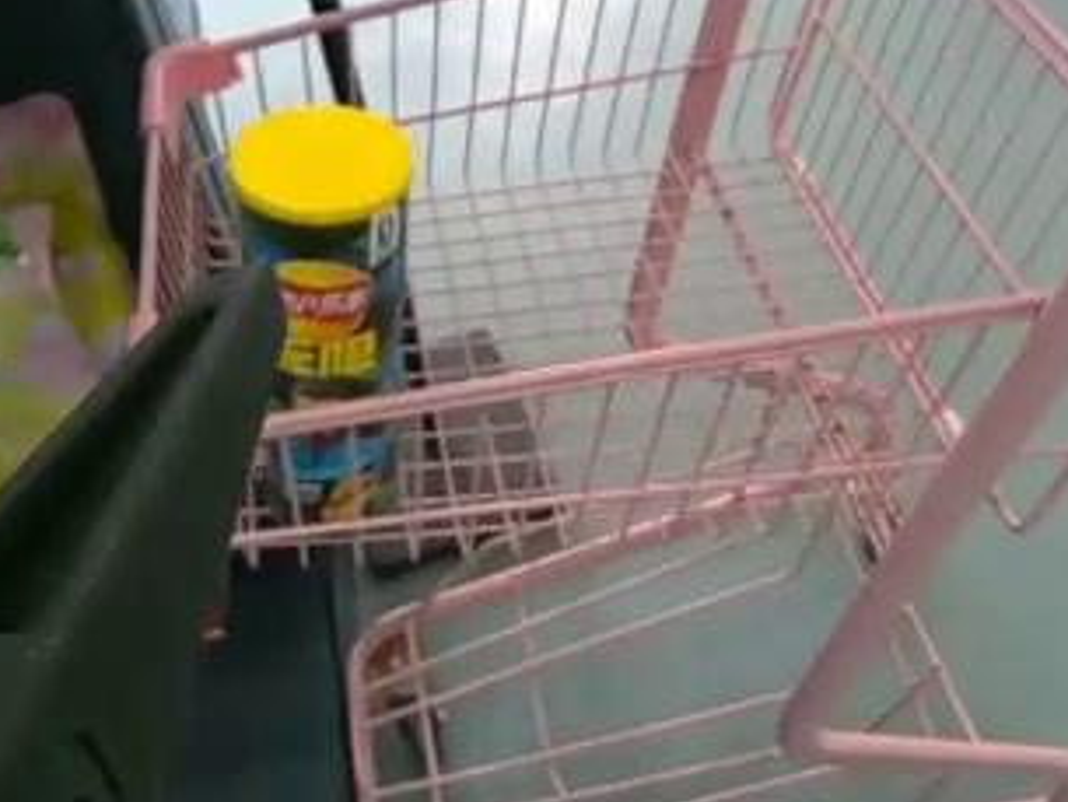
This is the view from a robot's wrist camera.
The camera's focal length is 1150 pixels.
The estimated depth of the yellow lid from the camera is 17.3 in.
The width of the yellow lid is 2.7 in.
